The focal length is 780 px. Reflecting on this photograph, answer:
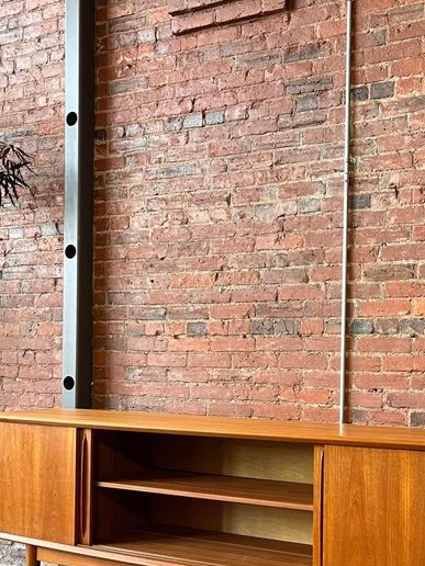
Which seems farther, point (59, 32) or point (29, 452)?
point (59, 32)

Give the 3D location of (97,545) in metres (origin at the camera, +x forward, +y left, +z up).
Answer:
(3.31, 0.50, -1.14)

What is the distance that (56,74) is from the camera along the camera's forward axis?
15.0 feet

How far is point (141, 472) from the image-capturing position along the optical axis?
3.63 metres

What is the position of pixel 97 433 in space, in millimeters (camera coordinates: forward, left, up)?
(3395, 505, -661)

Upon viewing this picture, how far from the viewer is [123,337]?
4.19m

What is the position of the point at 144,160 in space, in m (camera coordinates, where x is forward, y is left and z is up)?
(4.21, 0.35, 0.63)

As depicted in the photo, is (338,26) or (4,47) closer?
(338,26)

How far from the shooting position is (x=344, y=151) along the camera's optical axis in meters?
3.59

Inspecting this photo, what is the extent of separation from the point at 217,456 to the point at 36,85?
2.39 metres

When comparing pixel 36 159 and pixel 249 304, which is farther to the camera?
pixel 36 159

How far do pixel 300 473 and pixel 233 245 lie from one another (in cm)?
116

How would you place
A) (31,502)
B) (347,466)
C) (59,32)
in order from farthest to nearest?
(59,32) > (31,502) > (347,466)

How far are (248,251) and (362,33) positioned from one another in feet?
3.59

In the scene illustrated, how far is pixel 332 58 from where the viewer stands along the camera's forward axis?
12.0ft

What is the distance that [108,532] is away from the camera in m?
3.42

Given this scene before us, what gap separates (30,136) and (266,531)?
2.61 m

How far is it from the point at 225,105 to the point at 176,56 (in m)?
0.42

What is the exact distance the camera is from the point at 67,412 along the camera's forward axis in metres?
3.78

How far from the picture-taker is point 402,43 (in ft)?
11.5

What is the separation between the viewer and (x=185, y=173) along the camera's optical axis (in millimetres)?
4059

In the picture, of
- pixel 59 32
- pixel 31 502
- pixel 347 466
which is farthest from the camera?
pixel 59 32

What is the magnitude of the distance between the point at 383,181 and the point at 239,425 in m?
1.24
